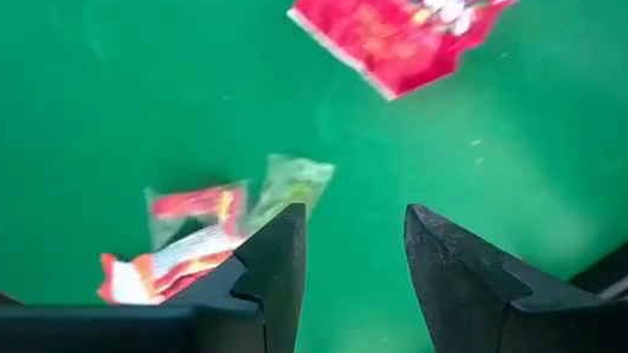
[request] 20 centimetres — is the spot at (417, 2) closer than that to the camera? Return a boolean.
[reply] true
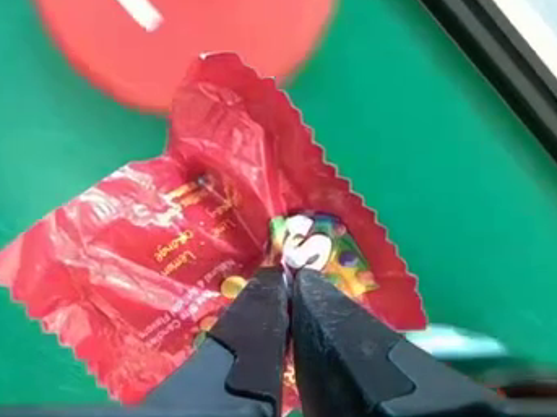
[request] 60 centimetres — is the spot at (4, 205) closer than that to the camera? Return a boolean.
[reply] true
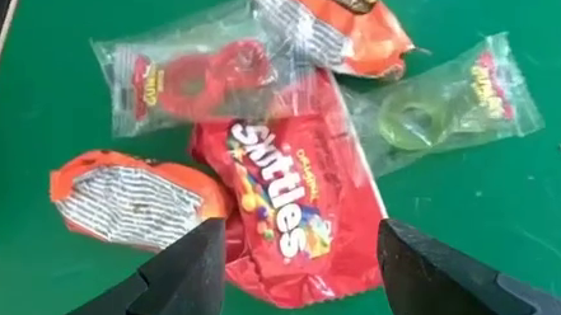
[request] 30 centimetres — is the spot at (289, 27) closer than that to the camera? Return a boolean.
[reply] true
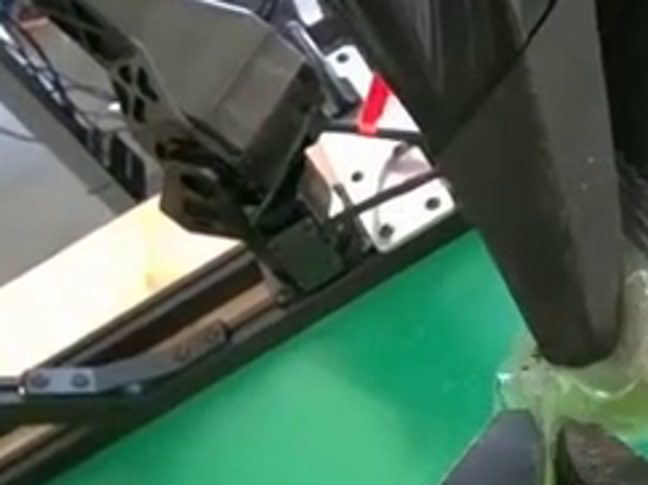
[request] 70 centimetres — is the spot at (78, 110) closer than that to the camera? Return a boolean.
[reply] false
